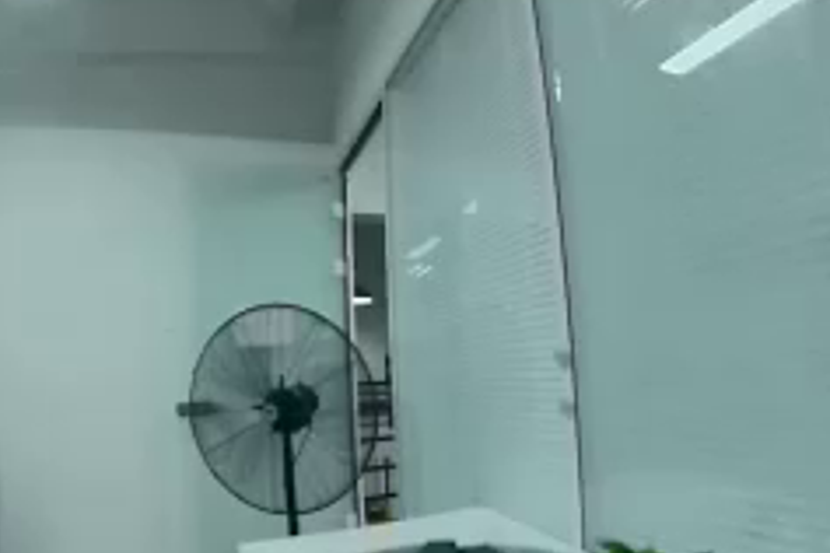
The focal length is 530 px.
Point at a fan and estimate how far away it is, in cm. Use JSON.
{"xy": [278, 379], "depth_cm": 190.0}
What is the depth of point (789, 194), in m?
0.606
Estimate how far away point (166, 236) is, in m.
2.500
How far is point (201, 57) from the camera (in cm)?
273.5
